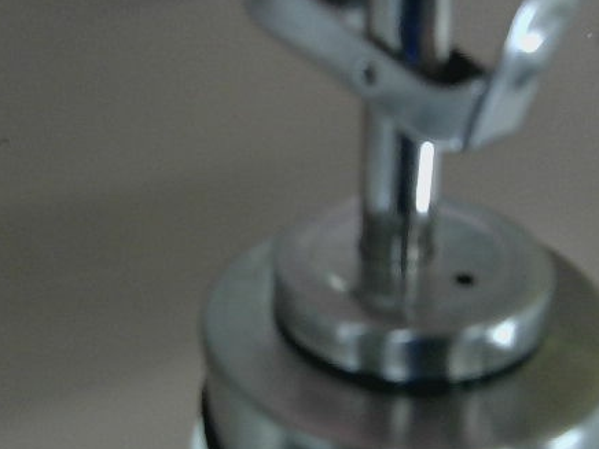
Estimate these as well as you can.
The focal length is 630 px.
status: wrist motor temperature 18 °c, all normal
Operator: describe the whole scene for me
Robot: a blurry close-up shows a shiny round object with stacked tiers and a rod standing up from the middle. a bent bracket sits around the rod near the top of the view. the background is a plain, dim brownish grey.
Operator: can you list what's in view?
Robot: there's a shiny silver object with stacked round tiers, an upright rod and an angled bracket, in front of a plain brownish-grey background.
Operator: Can you tell how much farther the camera is from the spot at pixel (x=114, y=271) than from the metal cap at (x=408, y=309)?
Robot: approx. 22.8 centimeters
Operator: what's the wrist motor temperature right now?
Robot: the wrist motor is at 18 °c.
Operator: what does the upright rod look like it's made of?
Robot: it looks like polished metal.
